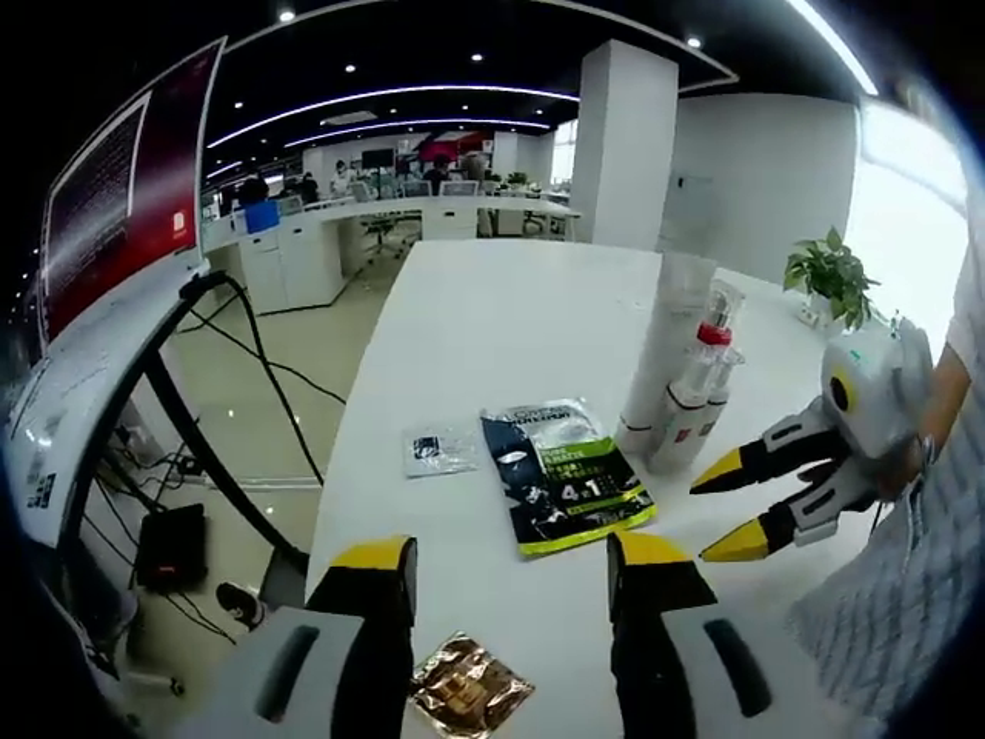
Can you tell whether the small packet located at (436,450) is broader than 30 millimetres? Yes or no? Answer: Yes.
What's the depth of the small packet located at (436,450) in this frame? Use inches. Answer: Approximately 11.0 inches.
